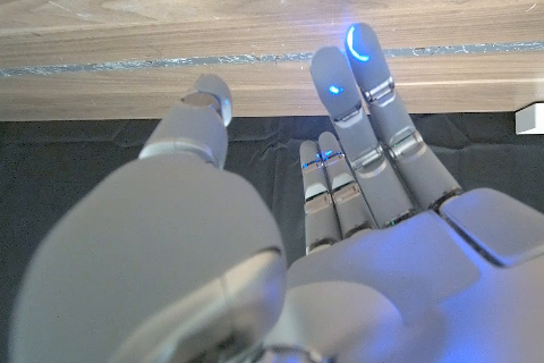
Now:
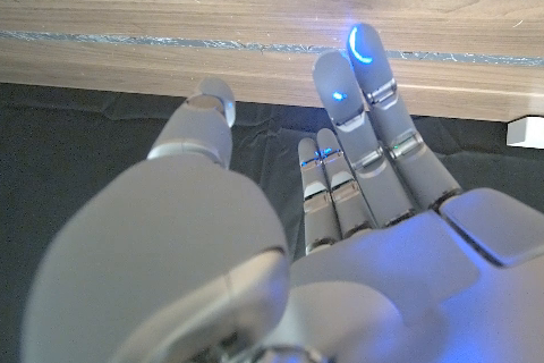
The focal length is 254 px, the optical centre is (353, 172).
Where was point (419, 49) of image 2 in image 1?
[432, 44]
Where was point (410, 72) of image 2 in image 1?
[420, 68]
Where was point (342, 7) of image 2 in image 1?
[358, 8]
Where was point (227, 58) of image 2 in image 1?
[239, 73]
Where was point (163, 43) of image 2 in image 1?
[178, 64]
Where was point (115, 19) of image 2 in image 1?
[133, 45]
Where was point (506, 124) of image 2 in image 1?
[513, 113]
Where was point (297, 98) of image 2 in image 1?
[305, 107]
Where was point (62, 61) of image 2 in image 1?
[76, 93]
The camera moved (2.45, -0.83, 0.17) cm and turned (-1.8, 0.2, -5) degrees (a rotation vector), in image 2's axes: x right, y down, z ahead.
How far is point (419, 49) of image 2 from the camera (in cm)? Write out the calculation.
Match in image 1: (432, 44)
Lens distortion: small, but non-square pixels can throw off triangulation
Depth: about 26.9 cm
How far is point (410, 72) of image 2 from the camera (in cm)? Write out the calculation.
Match in image 1: (420, 68)
Lens distortion: small, but non-square pixels can throw off triangulation
Depth: about 32.7 cm
